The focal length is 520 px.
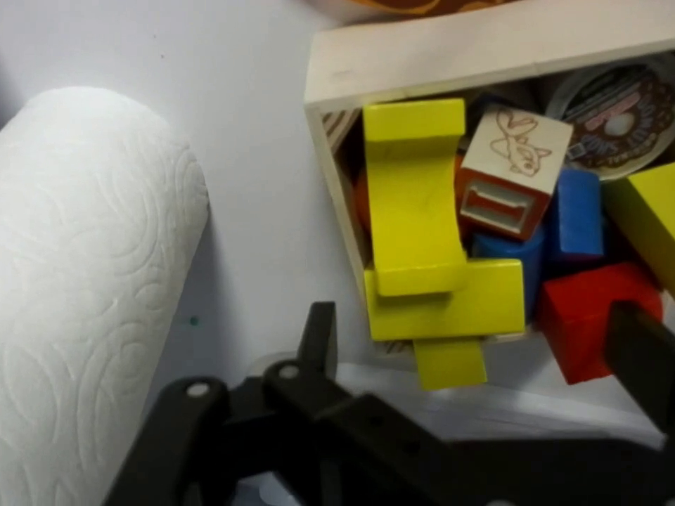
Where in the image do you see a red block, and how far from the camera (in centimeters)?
(592, 316), 18.8 centimeters

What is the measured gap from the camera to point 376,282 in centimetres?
17.7

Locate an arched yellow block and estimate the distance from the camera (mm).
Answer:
[415, 197], 168 mm

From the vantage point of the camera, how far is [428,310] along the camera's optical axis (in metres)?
0.193

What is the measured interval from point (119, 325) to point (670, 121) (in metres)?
0.193

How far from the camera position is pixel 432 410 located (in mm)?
367

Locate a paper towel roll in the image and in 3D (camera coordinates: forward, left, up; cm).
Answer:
(58, 294), at (15.2, 7.8, -1.2)

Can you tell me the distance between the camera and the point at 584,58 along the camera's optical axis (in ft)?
0.468

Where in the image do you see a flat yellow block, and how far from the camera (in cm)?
(486, 299), 18.8 cm

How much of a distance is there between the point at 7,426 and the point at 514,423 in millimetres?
340

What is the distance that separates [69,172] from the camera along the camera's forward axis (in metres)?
0.183

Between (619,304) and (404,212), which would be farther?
(404,212)

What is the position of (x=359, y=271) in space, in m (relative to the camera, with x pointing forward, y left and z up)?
(0.201, -0.009, -0.007)

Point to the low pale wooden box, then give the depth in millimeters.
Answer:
(521, 53), 150 millimeters

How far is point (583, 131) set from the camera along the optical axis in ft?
0.560

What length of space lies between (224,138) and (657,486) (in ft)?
0.676

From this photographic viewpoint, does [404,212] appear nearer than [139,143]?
Yes

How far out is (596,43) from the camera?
0.474 feet

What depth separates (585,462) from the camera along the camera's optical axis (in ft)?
0.282

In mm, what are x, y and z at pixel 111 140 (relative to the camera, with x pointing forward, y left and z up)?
(204, 86, 43)

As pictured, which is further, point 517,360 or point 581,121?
point 517,360

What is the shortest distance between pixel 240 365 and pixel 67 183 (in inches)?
7.77
